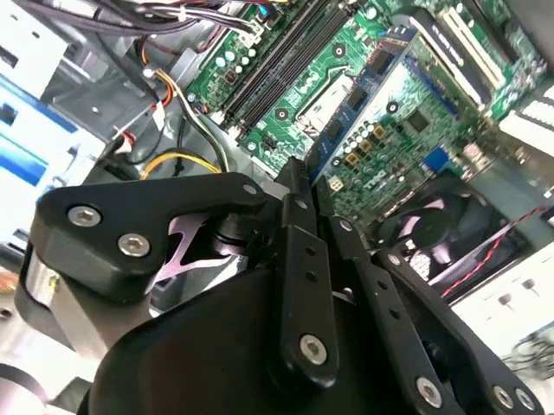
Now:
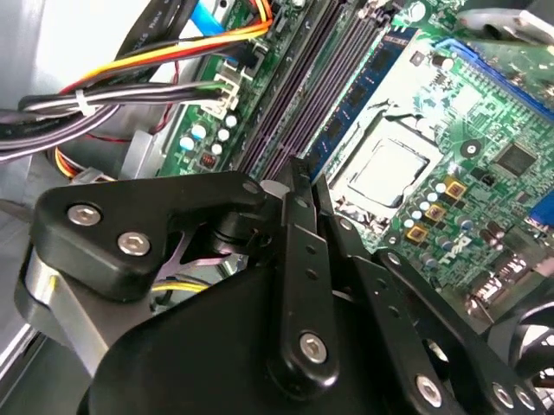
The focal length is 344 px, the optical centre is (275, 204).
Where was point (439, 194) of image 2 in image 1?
[369, 133]
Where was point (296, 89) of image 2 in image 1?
[294, 43]
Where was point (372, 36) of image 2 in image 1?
[344, 21]
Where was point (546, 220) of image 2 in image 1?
[433, 166]
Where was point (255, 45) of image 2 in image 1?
[277, 9]
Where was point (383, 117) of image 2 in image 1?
[343, 73]
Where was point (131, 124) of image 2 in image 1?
[182, 44]
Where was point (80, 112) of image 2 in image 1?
[176, 18]
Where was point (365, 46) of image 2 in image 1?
[339, 26]
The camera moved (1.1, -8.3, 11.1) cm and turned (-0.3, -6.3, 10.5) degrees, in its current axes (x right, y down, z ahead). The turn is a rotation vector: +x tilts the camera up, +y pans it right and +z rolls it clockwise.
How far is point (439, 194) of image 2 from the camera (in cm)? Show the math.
In image 1: (369, 133)
Lens distortion: small
Corrected for the turn = (369, 133) rotated by (0.3, 6.3, -10.5) degrees = (396, 109)
Shift in y = 109 − 194 = -85 px
Pixels from centre = 109 − 204 = -95 px
Depth = (focal length × move down − pixels from centre × move ahead) ÷ shift = (344 × (-8.3) − (-95) × 11.1) ÷ (-85) = (-2855.2 − (-1054.5)) ÷ (-85) = -1800.7 ÷ (-85) = 21.2 cm
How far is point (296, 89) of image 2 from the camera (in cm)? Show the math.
In image 1: (294, 43)
Lens distortion: small
Corrected for the turn = (294, 43) rotated by (0.3, 6.3, -10.5) degrees = (302, 35)
Shift in y = 35 − 89 = -54 px
Pixels from centre = 35 − 204 = -169 px
Depth = (focal length × move down − pixels from centre × move ahead) ÷ shift = (344 × (-8.3) − (-169) × 11.1) ÷ (-54) = (-2855.2 − (-1875.9)) ÷ (-54) = -979.3 ÷ (-54) = 18.1 cm
